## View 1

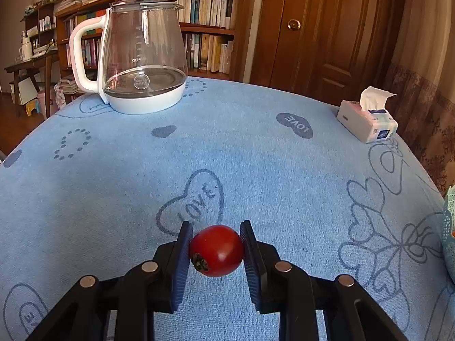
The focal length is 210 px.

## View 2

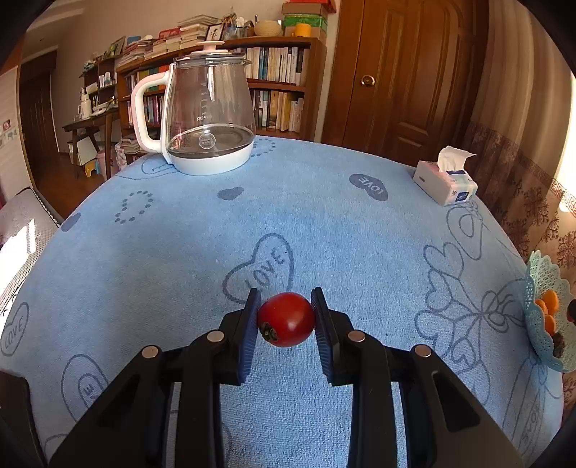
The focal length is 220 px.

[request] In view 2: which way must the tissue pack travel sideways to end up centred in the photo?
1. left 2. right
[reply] 1
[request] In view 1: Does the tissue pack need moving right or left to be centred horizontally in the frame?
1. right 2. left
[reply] 2
